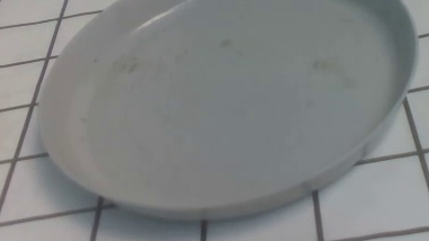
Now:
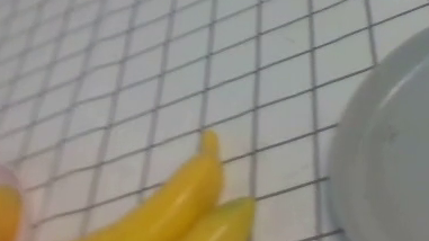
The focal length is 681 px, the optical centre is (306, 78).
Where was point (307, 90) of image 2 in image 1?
[53, 20]
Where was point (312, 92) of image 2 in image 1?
[57, 22]
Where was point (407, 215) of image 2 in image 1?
[126, 141]
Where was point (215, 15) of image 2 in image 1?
out of view
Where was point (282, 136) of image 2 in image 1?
[7, 60]
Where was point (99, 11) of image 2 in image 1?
out of view
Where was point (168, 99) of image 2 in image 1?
out of view
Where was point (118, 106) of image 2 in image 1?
out of view
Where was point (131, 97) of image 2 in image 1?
out of view
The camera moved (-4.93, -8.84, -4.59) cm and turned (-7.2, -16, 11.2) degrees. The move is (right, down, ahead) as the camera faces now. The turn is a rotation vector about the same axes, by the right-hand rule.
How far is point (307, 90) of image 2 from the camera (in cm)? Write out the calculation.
Same point in image 1: (53, 20)
Lens distortion: small
Without the rotation = (53, 20) rotated by (7.2, 16, -11.2) degrees = (237, -31)
Disparity in y = -31 - 90 = -121 px
Pixels from centre = -31 - 78 = -109 px
Depth = (focal length * move down - pixels from centre * move ahead) / disparity = (681 * (-8.84) - (-109) * (-4.59)) / (-121) = (-6020.04 - 500.31) / (-121) = -6520.35 / (-121) = 53.9 cm
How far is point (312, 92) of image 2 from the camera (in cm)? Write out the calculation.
Same point in image 1: (57, 22)
Lens distortion: small
Without the rotation = (57, 22) rotated by (7.2, 16, -11.2) degrees = (241, -30)
Disparity in y = -30 - 92 = -122 px
Pixels from centre = -30 - 78 = -108 px
Depth = (focal length * move down - pixels from centre * move ahead) / disparity = (681 * (-8.84) - (-108) * (-4.59)) / (-122) = (-6020.04 - 495.72) / (-122) = -6515.76 / (-122) = 53.4 cm
